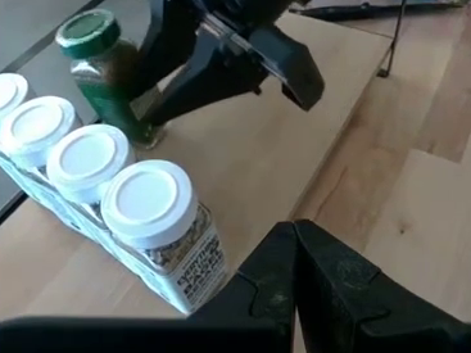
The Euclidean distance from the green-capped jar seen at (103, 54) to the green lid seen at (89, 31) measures 17 millimetres.
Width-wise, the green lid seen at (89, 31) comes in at 41 millimetres.
